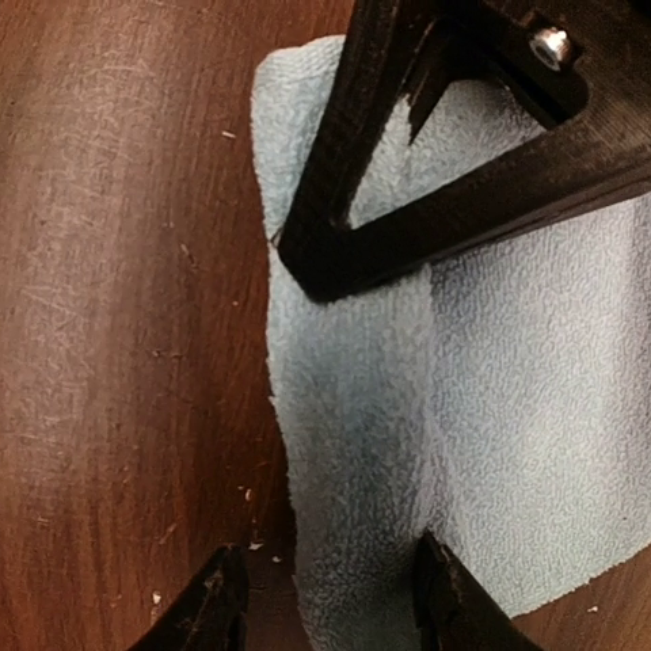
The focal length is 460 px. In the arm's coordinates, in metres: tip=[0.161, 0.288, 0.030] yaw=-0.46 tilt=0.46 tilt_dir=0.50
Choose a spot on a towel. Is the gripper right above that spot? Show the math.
Towel: pixel (537, 400)
Going straight down, the gripper lands at: (327, 559)
Offset right in the picture ≈ 0.065 m
Offset up in the picture ≈ 0.030 m
Picture right, in the arm's axes = (cos(yaw), sin(yaw)) = (cos(-0.46), sin(-0.46)) = (0.896, -0.444)
Picture up, in the arm's axes = (-sin(yaw), cos(yaw)) = (0.444, 0.896)
Move = offset right · picture right + offset up · picture up = 0.065 · (0.896, -0.444) + 0.030 · (0.444, 0.896) = (0.072, -0.002) m
New position = tip + move = (0.161, 0.288) + (0.072, -0.002) = (0.233, 0.286) m
Distance to move = √(0.072² + (-0.002)²) = 0.072 m
Lined up (within 0.02 m)? 0.072 ≥ 0.02, so no
